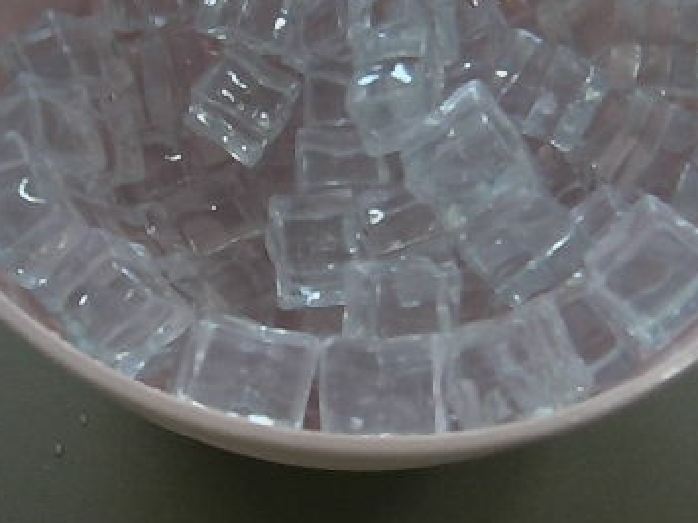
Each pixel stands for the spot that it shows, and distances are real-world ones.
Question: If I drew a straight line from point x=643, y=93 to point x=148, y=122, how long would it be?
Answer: 0.120 metres

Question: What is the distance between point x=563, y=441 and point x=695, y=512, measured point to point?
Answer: 0.035 metres

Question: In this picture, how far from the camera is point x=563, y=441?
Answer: 0.229 metres

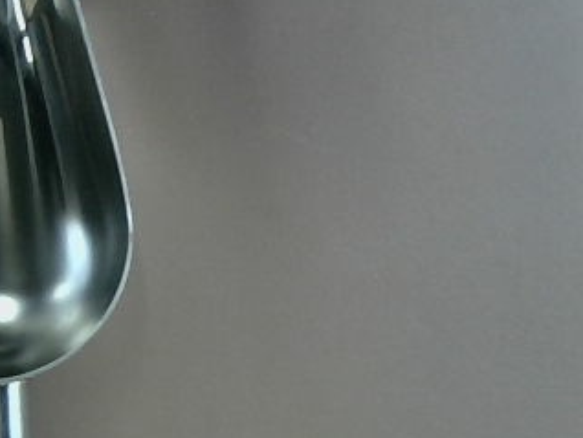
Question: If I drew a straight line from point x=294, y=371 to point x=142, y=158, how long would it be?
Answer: 0.098 metres

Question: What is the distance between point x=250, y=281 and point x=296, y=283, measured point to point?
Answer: 0.017 metres

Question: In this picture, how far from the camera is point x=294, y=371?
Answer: 0.320 metres

